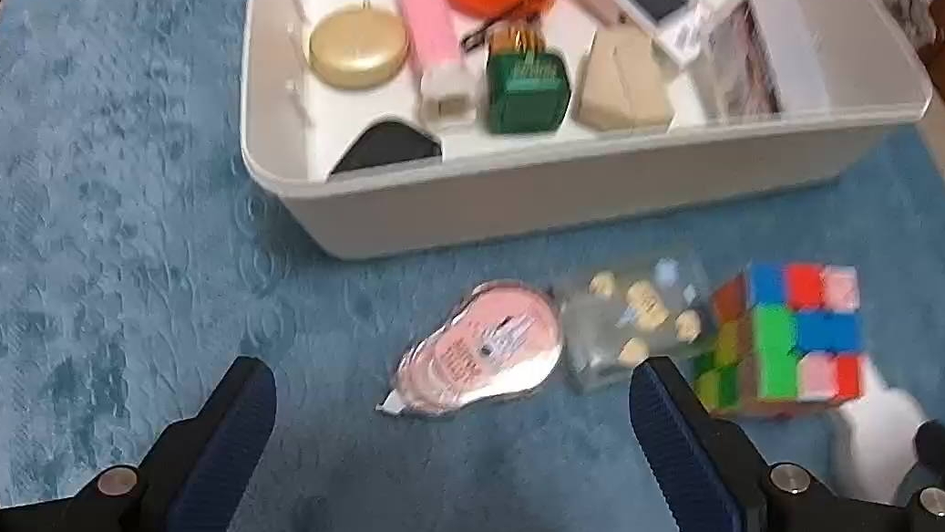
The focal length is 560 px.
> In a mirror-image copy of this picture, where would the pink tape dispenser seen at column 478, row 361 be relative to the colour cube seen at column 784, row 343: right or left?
right
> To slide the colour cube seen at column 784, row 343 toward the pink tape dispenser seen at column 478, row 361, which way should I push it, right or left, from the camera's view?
left
